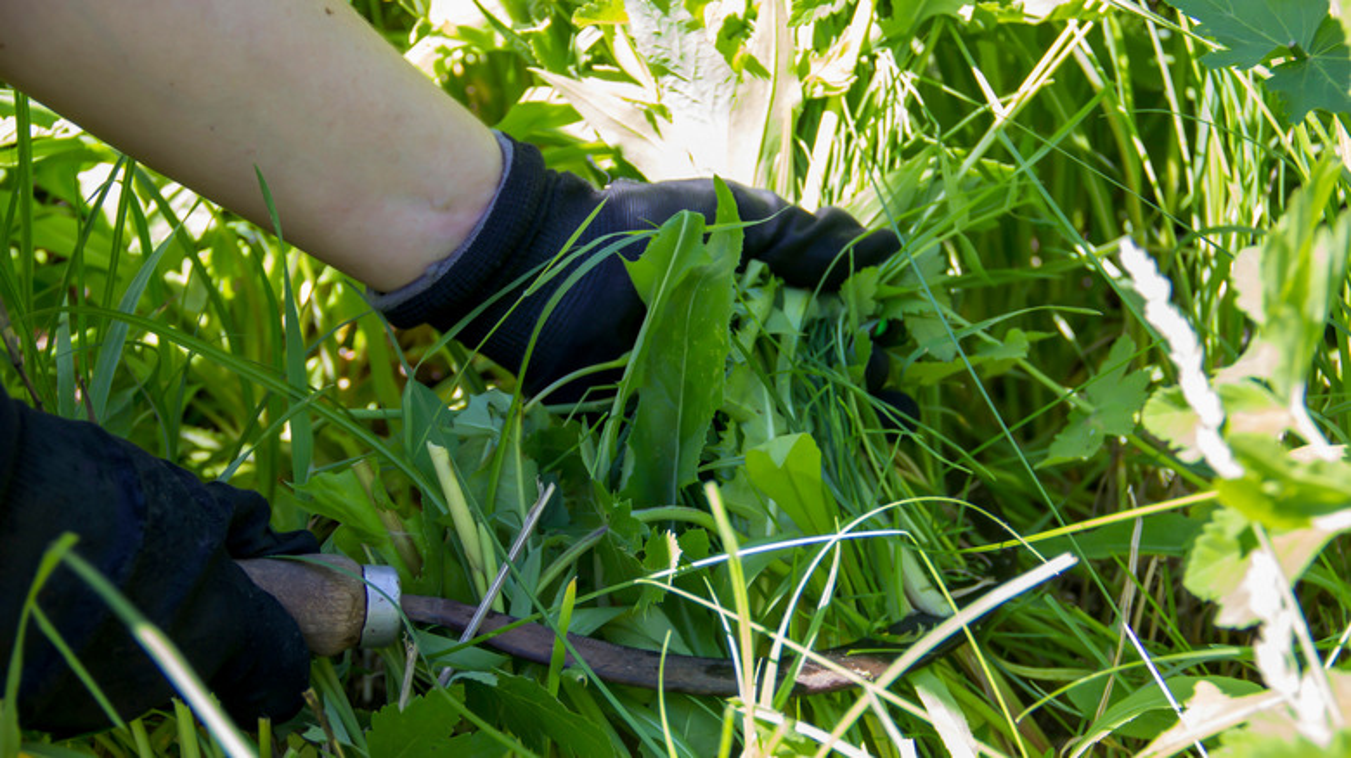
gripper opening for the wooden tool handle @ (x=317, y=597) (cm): 3
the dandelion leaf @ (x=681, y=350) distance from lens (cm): 51
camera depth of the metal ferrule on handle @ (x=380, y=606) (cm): 46
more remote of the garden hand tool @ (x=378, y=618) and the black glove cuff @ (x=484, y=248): black glove cuff
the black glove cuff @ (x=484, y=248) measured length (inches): 4
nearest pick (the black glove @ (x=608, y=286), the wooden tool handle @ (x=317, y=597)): wooden tool handle
